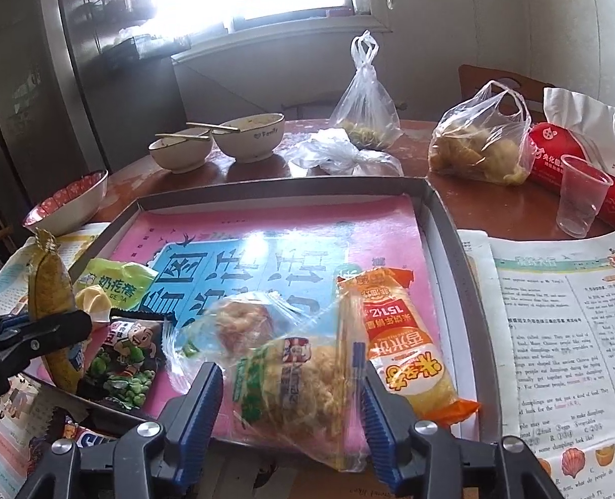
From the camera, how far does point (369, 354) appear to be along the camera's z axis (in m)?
0.129

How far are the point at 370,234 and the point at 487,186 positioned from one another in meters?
0.207

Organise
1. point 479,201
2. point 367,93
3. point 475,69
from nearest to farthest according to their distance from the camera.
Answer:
point 479,201 → point 367,93 → point 475,69

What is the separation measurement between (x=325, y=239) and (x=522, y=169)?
28.4 centimetres

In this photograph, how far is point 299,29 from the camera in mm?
1018

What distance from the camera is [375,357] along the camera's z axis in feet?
0.417

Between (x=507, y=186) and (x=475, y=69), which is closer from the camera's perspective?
(x=507, y=186)

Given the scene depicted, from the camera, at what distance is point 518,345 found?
0.157 m

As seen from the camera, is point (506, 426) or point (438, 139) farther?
point (438, 139)

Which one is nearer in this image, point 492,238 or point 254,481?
point 254,481

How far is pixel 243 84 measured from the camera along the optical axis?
1.177m

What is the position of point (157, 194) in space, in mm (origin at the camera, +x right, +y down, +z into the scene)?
(-161, -64, 305)

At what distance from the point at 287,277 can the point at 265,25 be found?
1253 mm

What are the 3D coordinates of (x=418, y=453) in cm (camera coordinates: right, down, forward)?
(3.1, 5.3, 6.5)

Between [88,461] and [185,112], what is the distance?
1.458 m

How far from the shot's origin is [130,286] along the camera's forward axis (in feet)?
0.723

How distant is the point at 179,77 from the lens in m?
1.149

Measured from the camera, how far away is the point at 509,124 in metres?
0.306

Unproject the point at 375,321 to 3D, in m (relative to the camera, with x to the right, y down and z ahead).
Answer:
(0.033, 0.034, 0.144)

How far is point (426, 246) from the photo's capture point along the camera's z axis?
8.71 inches

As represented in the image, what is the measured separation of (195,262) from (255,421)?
178 millimetres

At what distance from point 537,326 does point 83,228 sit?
533 millimetres

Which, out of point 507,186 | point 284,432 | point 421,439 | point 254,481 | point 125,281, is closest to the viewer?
point 421,439
